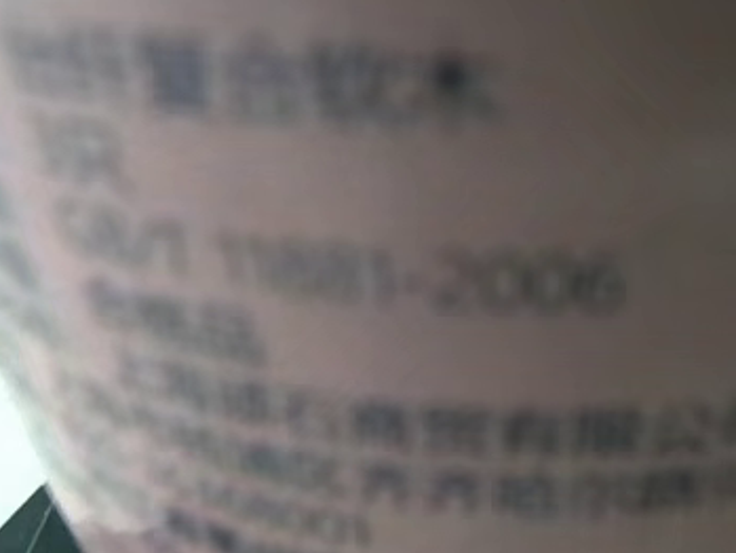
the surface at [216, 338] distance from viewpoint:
5.5 centimeters
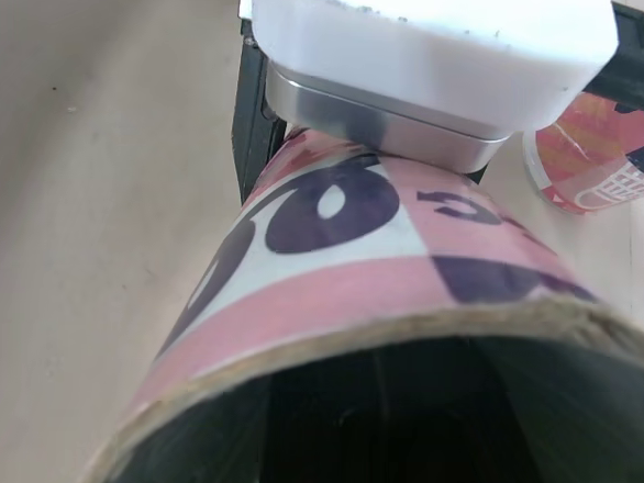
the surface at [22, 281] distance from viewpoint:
14.8 centimeters
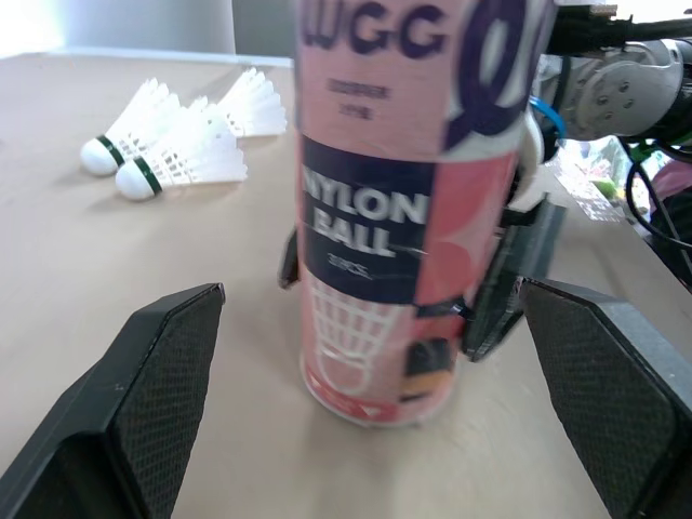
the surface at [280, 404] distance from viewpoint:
15.4 centimeters
